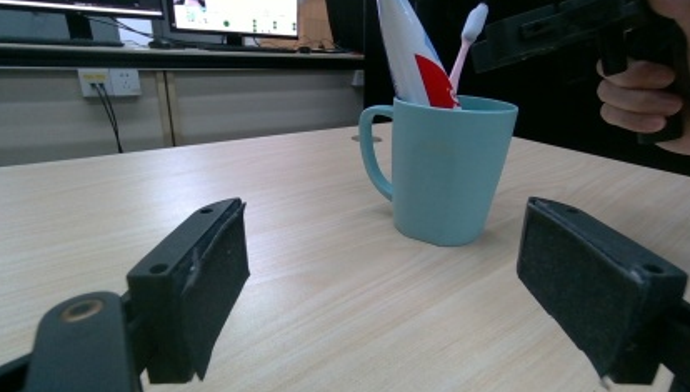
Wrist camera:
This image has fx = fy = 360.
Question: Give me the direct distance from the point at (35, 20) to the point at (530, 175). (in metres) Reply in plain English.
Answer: The distance separating the point at (35, 20) and the point at (530, 175) is roughly 1.858 m.

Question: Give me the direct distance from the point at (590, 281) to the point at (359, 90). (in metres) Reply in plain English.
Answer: The distance separating the point at (590, 281) and the point at (359, 90) is roughly 1.885 m.

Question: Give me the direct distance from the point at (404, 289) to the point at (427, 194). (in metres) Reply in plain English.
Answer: The distance separating the point at (404, 289) and the point at (427, 194) is roughly 0.072 m.

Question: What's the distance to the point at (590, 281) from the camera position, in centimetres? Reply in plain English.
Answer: Seen from the camera, the point at (590, 281) lies at a depth of 7.3 cm.

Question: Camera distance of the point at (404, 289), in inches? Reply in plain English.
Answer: The point at (404, 289) sits 8.6 in from the camera.

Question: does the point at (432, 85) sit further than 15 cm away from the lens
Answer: Yes

